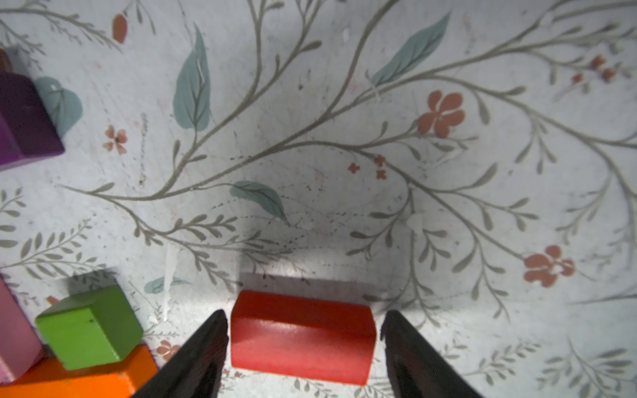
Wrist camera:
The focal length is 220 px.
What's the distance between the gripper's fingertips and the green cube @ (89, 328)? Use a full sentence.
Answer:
The distance separating the green cube @ (89, 328) from the fingertips is 9.8cm.
